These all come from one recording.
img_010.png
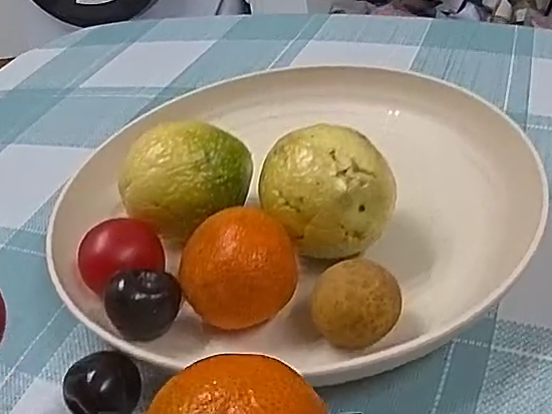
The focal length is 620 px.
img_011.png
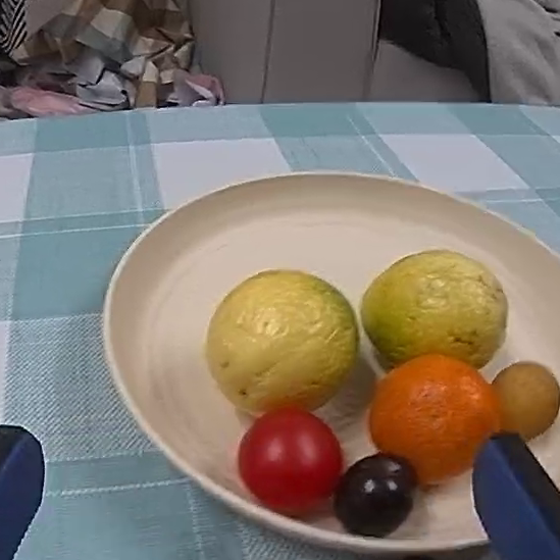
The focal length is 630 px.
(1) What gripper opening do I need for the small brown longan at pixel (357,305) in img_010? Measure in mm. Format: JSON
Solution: {"answer_mm": 28}
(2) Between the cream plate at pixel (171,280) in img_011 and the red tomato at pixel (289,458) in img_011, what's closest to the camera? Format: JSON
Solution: {"answer": "red tomato"}
